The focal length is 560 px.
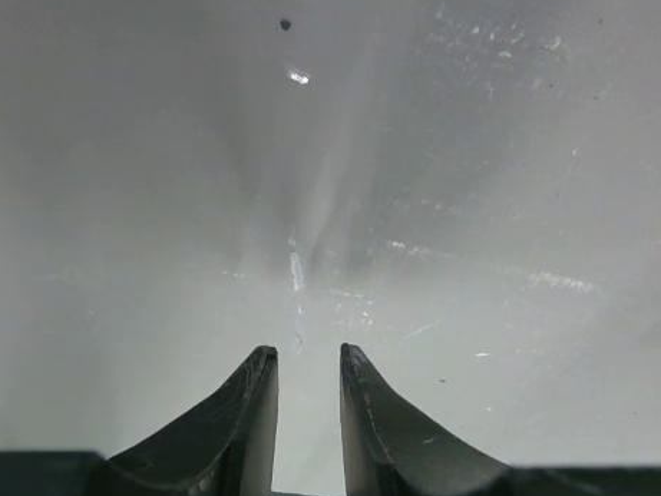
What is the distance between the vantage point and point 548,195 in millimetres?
145

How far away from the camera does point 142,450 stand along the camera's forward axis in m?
0.08

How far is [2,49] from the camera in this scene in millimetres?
114

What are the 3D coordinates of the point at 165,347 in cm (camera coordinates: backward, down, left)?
(-19.1, 3.5, 5.8)

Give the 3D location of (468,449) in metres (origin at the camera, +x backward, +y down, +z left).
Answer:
(-0.079, 0.029, -0.020)

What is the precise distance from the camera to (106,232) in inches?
5.97

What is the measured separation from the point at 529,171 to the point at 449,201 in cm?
2.0

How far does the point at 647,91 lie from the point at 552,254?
0.05 meters

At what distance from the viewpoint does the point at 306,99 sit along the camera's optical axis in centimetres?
12.4

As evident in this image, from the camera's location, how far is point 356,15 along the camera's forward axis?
0.367 feet

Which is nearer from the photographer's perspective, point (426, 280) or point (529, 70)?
point (529, 70)

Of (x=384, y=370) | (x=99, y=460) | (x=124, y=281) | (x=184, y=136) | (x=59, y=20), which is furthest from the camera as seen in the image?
(x=384, y=370)

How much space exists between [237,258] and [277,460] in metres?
0.14

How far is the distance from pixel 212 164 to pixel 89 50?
3.6 centimetres

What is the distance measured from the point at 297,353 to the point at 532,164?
0.10 meters

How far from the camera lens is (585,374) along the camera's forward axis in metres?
0.21

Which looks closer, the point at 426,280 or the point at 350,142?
the point at 350,142

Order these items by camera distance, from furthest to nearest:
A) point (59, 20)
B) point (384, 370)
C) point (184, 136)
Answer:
point (384, 370) → point (184, 136) → point (59, 20)

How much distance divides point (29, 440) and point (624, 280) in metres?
0.25

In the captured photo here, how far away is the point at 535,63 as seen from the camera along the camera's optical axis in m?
0.12

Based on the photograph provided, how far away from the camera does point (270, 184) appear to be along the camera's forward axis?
141 millimetres

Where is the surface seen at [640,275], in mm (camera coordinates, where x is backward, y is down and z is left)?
(-168, 8, -91)

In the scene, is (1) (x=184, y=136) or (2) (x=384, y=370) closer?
(1) (x=184, y=136)
